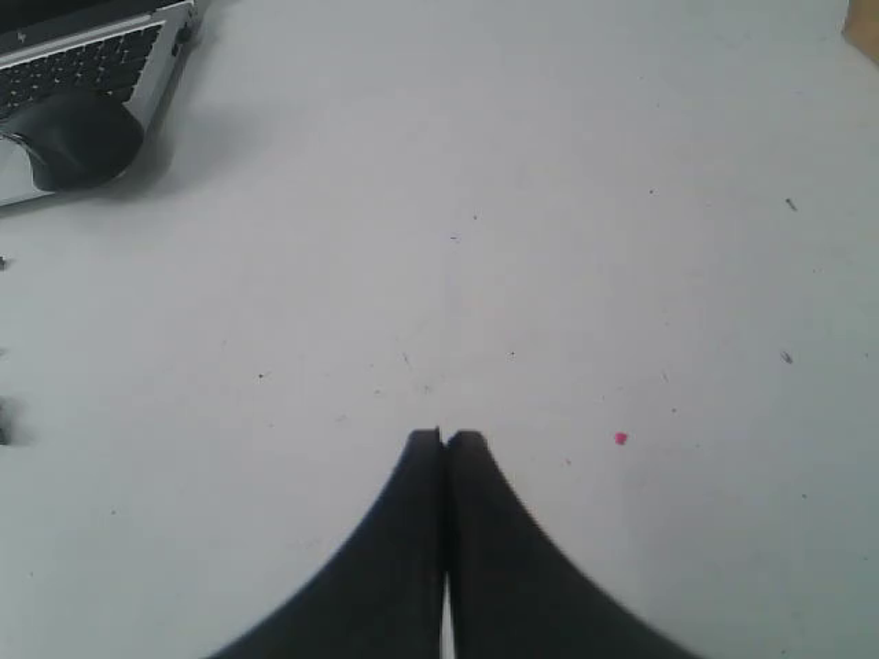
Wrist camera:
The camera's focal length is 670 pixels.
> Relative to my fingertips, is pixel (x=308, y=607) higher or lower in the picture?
lower
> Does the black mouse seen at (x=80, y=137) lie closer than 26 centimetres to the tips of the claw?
no
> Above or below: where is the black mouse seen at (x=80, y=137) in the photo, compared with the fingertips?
above
